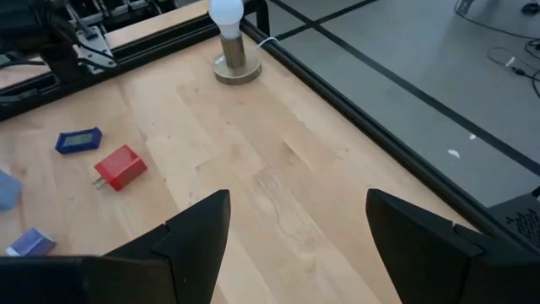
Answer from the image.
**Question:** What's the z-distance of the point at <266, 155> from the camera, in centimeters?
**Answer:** 42.9 cm

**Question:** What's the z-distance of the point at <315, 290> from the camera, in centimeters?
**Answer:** 31.2 cm

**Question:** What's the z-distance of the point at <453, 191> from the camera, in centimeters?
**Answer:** 35.9 cm

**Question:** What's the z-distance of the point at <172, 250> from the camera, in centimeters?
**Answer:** 6.0 cm

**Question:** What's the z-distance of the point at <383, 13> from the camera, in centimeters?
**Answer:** 227.2 cm

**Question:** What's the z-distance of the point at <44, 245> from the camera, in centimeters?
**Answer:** 34.3 cm

